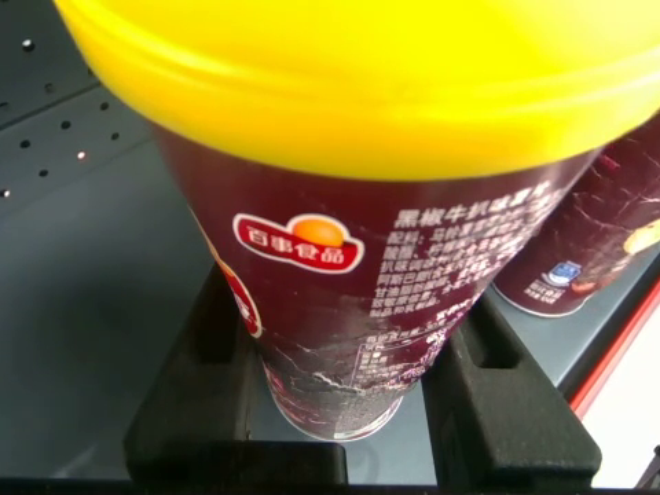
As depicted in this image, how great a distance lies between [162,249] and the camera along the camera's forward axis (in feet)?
0.86

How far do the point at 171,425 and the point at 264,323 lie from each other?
2.2 centimetres

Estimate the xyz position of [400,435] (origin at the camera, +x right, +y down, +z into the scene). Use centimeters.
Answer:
(3.4, 9.2, 22.1)

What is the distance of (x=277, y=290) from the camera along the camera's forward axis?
0.201 ft

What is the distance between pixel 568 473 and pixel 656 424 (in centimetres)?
44.0

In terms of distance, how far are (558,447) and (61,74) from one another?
0.27m

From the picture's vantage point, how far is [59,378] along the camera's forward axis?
0.21m

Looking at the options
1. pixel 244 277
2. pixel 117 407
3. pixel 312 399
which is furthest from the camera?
pixel 117 407

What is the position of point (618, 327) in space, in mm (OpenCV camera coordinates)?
(171, 48, 279)

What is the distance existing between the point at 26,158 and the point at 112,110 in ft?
0.18

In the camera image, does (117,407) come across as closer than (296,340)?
No

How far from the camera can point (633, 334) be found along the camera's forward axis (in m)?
0.28

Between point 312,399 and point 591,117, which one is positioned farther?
point 312,399

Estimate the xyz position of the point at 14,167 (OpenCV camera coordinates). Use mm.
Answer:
(-176, -45, 237)

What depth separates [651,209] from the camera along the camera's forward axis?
0.17 meters

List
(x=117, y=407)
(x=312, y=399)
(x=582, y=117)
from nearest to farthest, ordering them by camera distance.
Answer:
(x=582, y=117) → (x=312, y=399) → (x=117, y=407)

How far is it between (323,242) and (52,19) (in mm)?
232

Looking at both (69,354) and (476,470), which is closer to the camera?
(476,470)

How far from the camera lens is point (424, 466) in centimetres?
21.4

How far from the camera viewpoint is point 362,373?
0.269 ft

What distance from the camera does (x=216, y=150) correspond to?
4.2 cm

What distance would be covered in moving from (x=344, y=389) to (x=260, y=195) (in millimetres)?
56

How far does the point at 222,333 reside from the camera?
0.282 feet
